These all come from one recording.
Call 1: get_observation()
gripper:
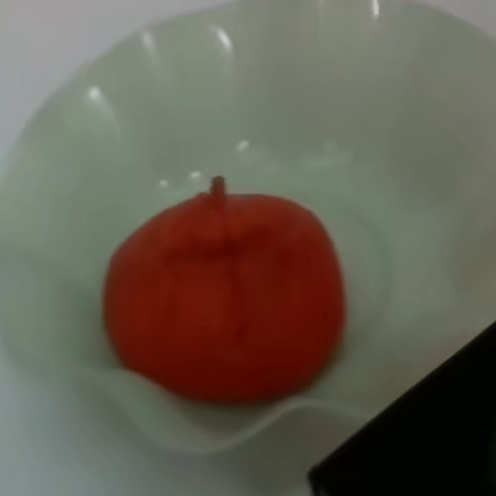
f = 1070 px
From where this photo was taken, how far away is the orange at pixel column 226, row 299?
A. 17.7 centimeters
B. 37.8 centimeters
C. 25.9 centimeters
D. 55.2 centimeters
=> B
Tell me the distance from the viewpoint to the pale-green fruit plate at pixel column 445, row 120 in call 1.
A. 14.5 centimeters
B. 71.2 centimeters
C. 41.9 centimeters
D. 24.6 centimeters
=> C
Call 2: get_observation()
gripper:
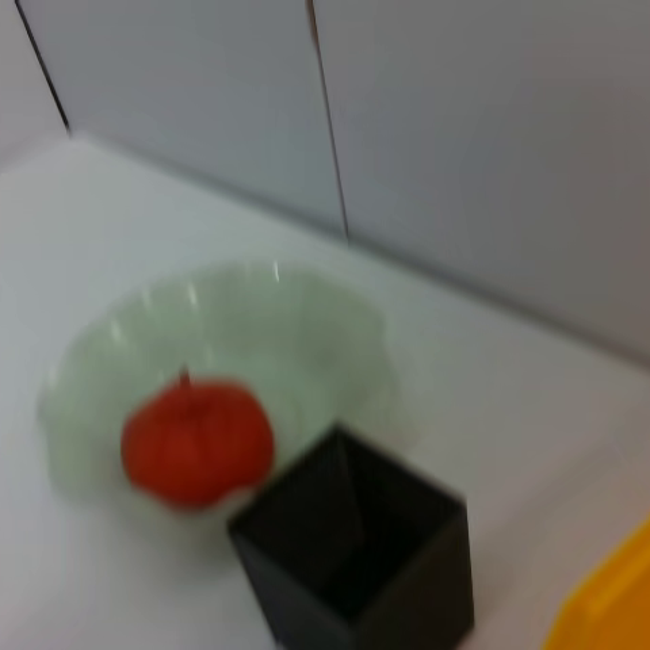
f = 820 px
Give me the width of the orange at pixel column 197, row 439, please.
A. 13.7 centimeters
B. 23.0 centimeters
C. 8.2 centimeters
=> C
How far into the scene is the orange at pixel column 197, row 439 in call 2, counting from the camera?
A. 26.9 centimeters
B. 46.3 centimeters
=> B
